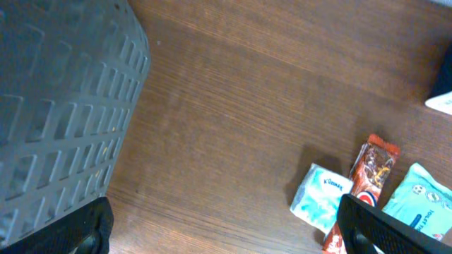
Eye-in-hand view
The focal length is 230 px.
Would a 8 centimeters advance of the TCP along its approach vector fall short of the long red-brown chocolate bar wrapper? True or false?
true
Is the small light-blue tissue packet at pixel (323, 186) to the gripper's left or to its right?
right
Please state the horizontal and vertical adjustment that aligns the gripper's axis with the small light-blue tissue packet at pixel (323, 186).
right: 12.5 centimeters / down: 12.5 centimeters
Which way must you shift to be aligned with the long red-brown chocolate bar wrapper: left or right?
right
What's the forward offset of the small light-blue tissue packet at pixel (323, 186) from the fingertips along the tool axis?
16.0 centimeters
